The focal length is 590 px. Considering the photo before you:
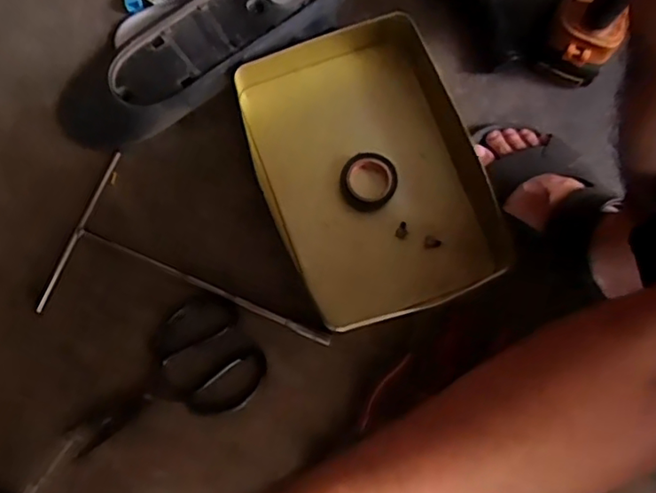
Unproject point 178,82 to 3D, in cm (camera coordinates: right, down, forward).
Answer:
(-16.6, -18.2, 64.7)

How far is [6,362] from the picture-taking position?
2.028 ft

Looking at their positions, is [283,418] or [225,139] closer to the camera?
[283,418]

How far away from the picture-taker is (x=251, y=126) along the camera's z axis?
674mm

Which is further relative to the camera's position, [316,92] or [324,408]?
[316,92]

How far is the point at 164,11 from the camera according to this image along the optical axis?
679mm

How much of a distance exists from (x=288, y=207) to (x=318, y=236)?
0.154 feet

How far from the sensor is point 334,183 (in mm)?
677

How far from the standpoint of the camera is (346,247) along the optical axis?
66.8cm

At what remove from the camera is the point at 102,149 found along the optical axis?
2.156ft

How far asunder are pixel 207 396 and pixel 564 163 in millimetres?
449

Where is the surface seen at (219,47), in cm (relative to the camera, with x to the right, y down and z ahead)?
(-12.3, -22.6, 66.3)

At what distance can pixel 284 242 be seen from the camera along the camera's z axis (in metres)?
0.67

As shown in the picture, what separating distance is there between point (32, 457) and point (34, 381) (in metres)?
0.08

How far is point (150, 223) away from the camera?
2.151 feet

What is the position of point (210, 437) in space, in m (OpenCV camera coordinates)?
(-0.122, 0.198, 0.609)

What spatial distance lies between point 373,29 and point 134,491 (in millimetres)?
554

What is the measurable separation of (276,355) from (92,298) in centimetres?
21.1

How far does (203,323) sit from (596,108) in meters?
0.50

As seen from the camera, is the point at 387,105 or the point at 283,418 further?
the point at 387,105

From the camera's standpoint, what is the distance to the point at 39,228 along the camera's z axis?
644 millimetres
